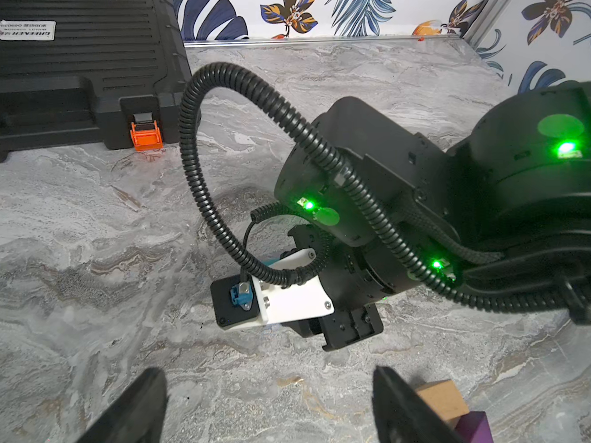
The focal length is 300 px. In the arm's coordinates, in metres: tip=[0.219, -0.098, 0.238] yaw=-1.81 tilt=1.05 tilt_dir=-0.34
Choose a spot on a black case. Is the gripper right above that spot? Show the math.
Black case: pixel (4, 96)
Spot straight below the gripper: (229, 410)
Gap right in the image ≈ -0.285 m
Gap up in the image ≈ 0.289 m
Image right, in the arm's axes = (cos(yaw), sin(yaw)) = (cos(-1.81), sin(-1.81)) = (-0.237, -0.972)
Image up, in the arm's axes = (-sin(yaw), cos(yaw)) = (0.972, -0.237)
Move = gap right · image right + gap up · image up = -0.285 · (-0.237, -0.972) + 0.289 · (0.972, -0.237) = (0.348, 0.209) m
New position = tip + move = (0.219, -0.098) + (0.348, 0.209) = (0.567, 0.111) m
Distance to move = √(0.348² + 0.209²) = 0.406 m
Lined up (within 0.02 m)? 0.406 ≥ 0.02, so no
